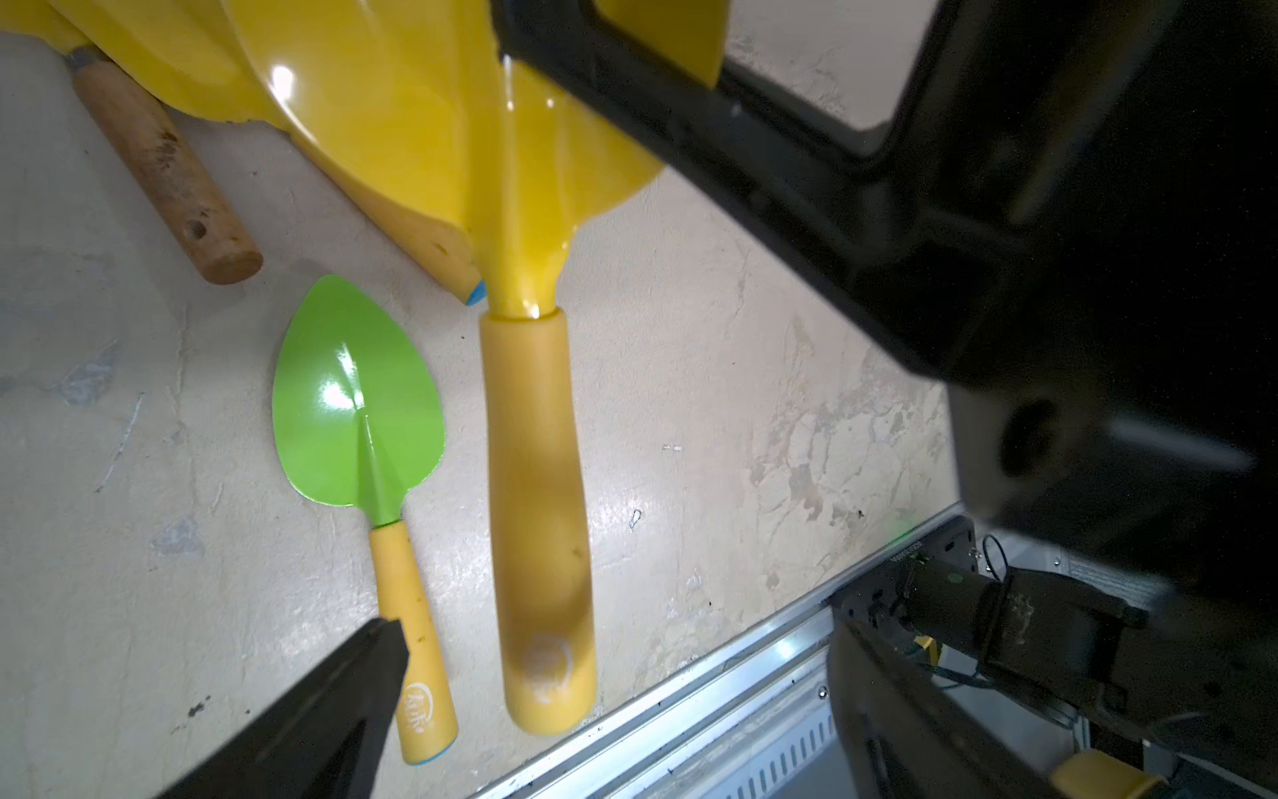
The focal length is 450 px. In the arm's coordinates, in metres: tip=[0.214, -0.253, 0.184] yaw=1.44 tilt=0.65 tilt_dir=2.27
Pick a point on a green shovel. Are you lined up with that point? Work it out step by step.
Green shovel: at (357, 411)
Where the gripper would land if lowered vertically: (477, 484)
Error right in the picture ≈ -0.057 m
Error up in the picture ≈ 0.039 m
Picture right, in the arm's axes = (cos(yaw), sin(yaw)) = (cos(1.44), sin(1.44)) = (0.130, 0.991)
Picture up, in the arm's axes = (-sin(yaw), cos(yaw)) = (-0.991, 0.130)
Move = error right * picture right + error up * picture up = -0.057 * (0.130, 0.991) + 0.039 * (-0.991, 0.130) = (-0.046, -0.051) m
Target = tip + move = (0.214, -0.253) + (-0.046, -0.051) = (0.168, -0.304) m
Distance to move = sqrt((-0.046)^2 + (-0.051)^2) = 0.069 m
Lined up (within 0.02 m)? 0.069 >= 0.02, so no
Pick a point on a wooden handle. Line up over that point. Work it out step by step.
Wooden handle: at (188, 201)
Where the gripper would land if lowered vertically: (477, 484)
Error right in the picture ≈ -0.110 m
Error up in the picture ≈ 0.116 m
Picture right, in the arm's axes = (cos(yaw), sin(yaw)) = (cos(1.44), sin(1.44)) = (0.130, 0.991)
Picture up, in the arm's axes = (-sin(yaw), cos(yaw)) = (-0.991, 0.130)
Move = error right * picture right + error up * picture up = -0.110 * (0.130, 0.991) + 0.116 * (-0.991, 0.130) = (-0.129, -0.094) m
Target = tip + move = (0.214, -0.253) + (-0.129, -0.094) = (0.085, -0.347) m
Distance to move = sqrt((-0.129)^2 + (-0.094)^2) = 0.160 m
Lined up already (within 0.02 m)? 0.160 >= 0.02, so no
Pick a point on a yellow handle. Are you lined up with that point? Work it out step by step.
Yellow handle: at (423, 714)
Where the gripper would land if lowered vertically: (477, 484)
Error right in the picture ≈ -0.030 m
Error up in the picture ≈ -0.090 m
Picture right, in the arm's axes = (cos(yaw), sin(yaw)) = (cos(1.44), sin(1.44)) = (0.130, 0.991)
Picture up, in the arm's axes = (-sin(yaw), cos(yaw)) = (-0.991, 0.130)
Move = error right * picture right + error up * picture up = -0.030 * (0.130, 0.991) + (-0.090) * (-0.991, 0.130) = (0.085, -0.041) m
Target = tip + move = (0.214, -0.253) + (0.085, -0.041) = (0.299, -0.294) m
Distance to move = sqrt(0.085^2 + (-0.041)^2) = 0.094 m
Lined up (within 0.02 m)? 0.094 >= 0.02, so no
